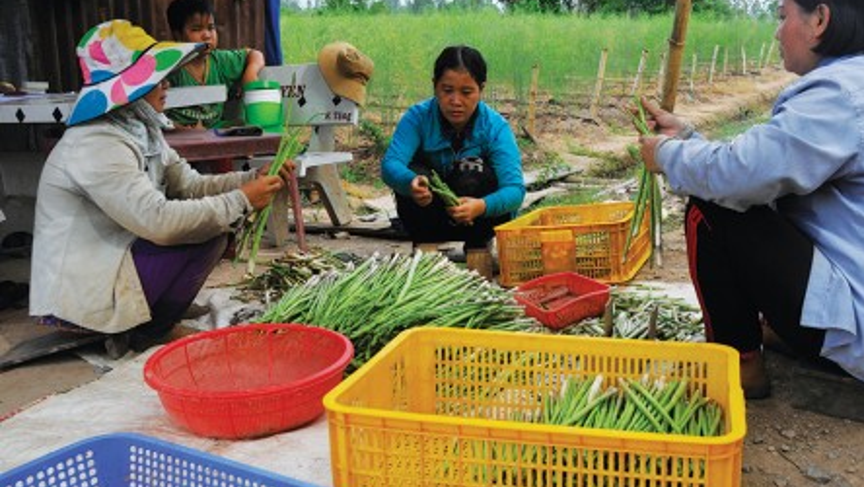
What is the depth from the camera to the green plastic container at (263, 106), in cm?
424.2
